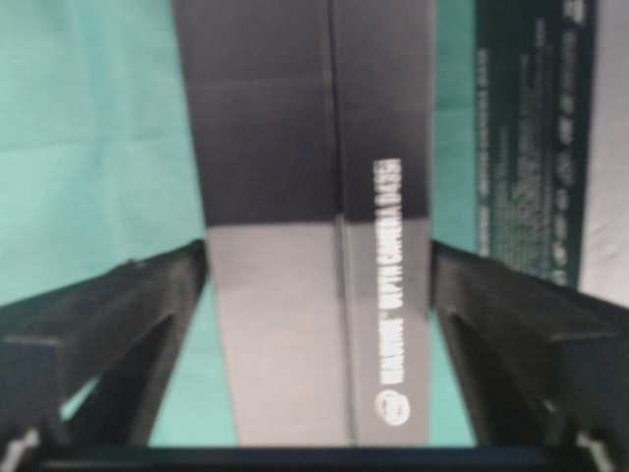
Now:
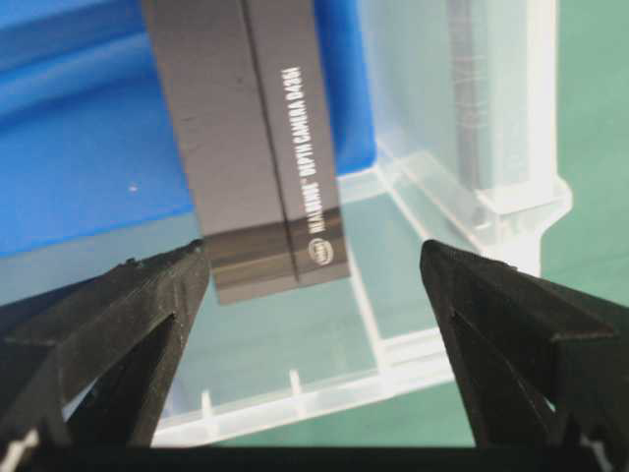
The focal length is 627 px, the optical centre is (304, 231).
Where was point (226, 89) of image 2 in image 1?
out of view
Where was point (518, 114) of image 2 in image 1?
out of view
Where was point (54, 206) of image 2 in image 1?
out of view
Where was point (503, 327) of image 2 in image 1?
on the gripper
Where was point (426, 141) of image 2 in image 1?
out of view
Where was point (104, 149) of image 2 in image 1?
out of view
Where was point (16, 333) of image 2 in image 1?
on the gripper
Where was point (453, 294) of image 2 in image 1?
on the gripper
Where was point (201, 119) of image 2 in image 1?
out of view
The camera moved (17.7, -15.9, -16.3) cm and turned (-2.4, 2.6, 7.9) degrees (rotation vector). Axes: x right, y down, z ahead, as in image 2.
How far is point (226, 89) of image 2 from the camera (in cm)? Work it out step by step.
Match in image 1: out of view, so can't triangulate
Depth ≈ 20.6 cm
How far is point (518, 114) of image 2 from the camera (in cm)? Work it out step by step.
Match in image 1: out of view, so can't triangulate
Depth ≈ 18.2 cm
